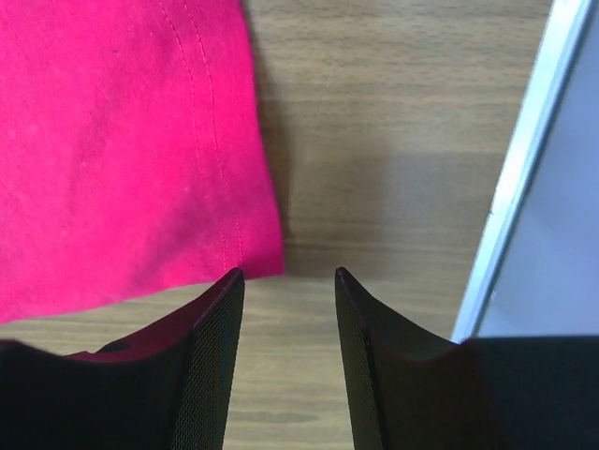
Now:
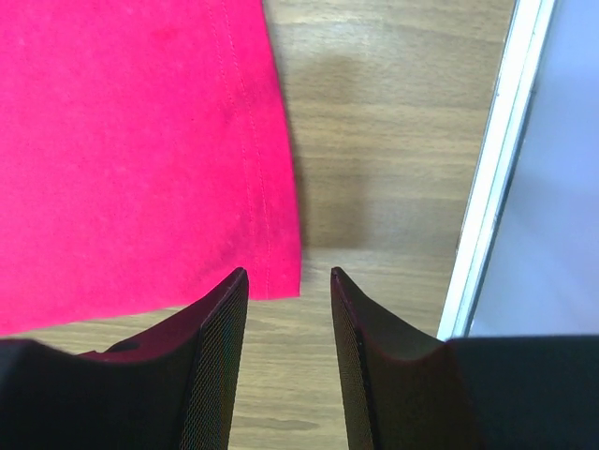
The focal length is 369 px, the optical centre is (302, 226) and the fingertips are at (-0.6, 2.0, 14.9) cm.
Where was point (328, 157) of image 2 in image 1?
[316, 99]
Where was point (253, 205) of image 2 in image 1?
[205, 173]
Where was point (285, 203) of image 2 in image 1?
[251, 168]
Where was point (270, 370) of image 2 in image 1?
[258, 364]
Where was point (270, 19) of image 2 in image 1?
out of view
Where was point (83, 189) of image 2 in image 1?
out of view
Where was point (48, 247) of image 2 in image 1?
out of view
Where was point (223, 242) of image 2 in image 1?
[174, 222]
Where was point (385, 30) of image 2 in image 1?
out of view
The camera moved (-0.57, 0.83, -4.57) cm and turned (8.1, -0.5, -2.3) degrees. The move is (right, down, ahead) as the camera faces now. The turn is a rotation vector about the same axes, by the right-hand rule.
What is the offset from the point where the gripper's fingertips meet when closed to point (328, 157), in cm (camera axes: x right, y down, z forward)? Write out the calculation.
In image 1: (316, 99)
Lens distortion: small
With the camera's turn undone = (316, 99) rotated by (-8.1, 0.5, 2.3) degrees = (323, 156)
Shift in x = 323 - 328 = -5 px, too small to triangulate
Estimated depth ≈ 17.4 cm
Right of the camera = (x - centre x) * depth / focal length = (328 - 302) * 17.4 / 369 = 1.2 cm
Down from the camera = (y - centre y) * depth / focal length = (157 - 226) * 17.4 / 369 = -3.3 cm
Offset = (right, down, depth) - fingertips = (1.2, -3.3, 17.4) - (-0.6, 2.0, 14.9) = (1.8, -5.3, 2.5) cm
Would closing now pinch that exact spot? no
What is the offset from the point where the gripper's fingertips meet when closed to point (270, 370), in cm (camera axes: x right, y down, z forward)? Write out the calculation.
In image 1: (258, 364)
Lens distortion: small
With the camera's turn undone = (258, 364) rotated by (-8.1, 0.5, 2.3) degrees = (252, 425)
Shift in y = 425 - 370 = 55 px
Pixels from centre = 425 - 226 = 199 px
Depth = (focal length * move down - pixels from centre * move ahead) / shift = (369 * 0.83 - 199 * (-4.57)) / 55 = (306.27 - (-909.43)) / 55 = 1215.7 / 55 = 22.1 cm
Right of the camera = (x - centre x) * depth / focal length = (270 - 302) * 22.1 / 369 = -1.9 cm
Down from the camera = (y - centre y) * depth / focal length = (370 - 226) * 22.1 / 369 = 8.6 cm
Offset = (right, down, depth) - fingertips = (-1.9, 8.6, 22.1) - (-0.6, 2.0, 14.9) = (-1.3, 6.6, 7.2) cm
Would closing now pinch that exact spot? no
